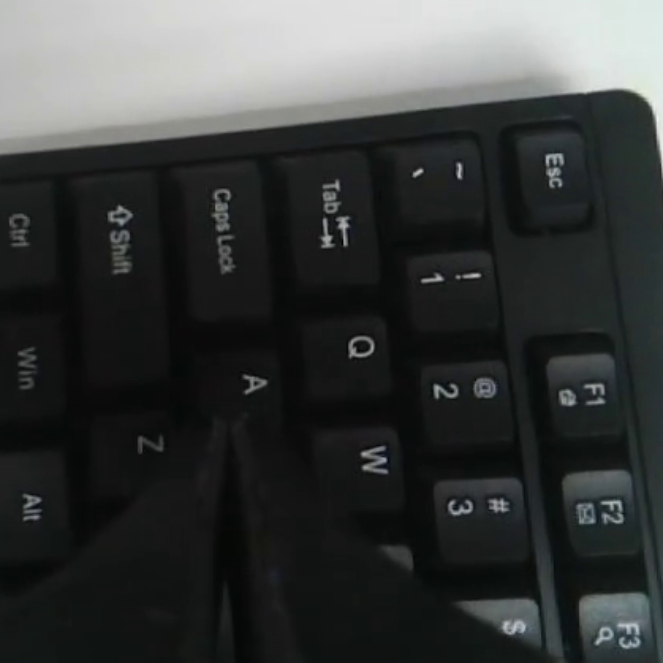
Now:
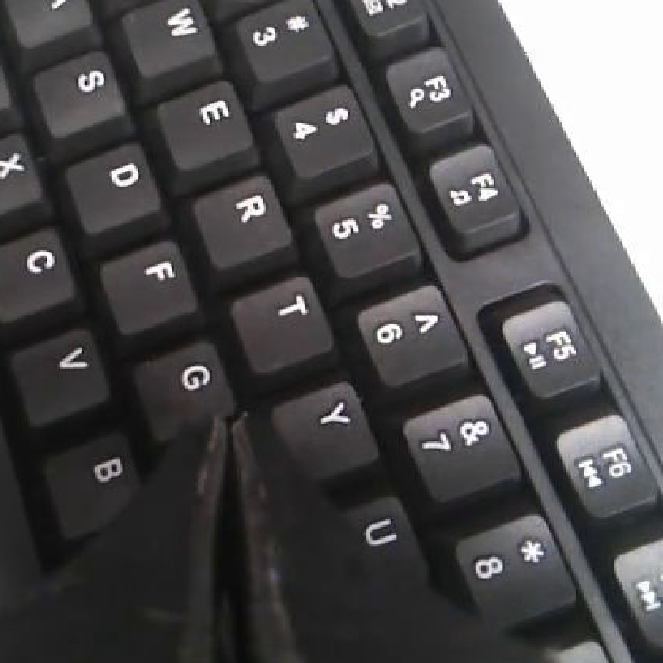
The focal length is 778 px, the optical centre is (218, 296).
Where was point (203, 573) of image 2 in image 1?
on the gripper
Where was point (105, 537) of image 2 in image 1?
on the gripper
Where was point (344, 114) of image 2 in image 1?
[519, 626]
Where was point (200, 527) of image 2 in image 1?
on the gripper
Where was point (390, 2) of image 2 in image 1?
[603, 517]
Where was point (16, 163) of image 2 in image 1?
hidden
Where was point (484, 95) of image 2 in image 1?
out of view
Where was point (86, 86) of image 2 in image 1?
hidden
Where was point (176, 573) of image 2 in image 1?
on the gripper
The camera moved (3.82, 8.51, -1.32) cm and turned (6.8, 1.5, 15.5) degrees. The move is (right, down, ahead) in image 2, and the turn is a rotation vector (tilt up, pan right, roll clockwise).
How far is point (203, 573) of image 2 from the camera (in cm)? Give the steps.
Match in image 1: it moves with the camera, so can't triangulate
Estimated depth: about 7.3 cm
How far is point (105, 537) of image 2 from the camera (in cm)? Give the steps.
Match in image 1: it moves with the camera, so can't triangulate
Estimated depth: about 8.1 cm
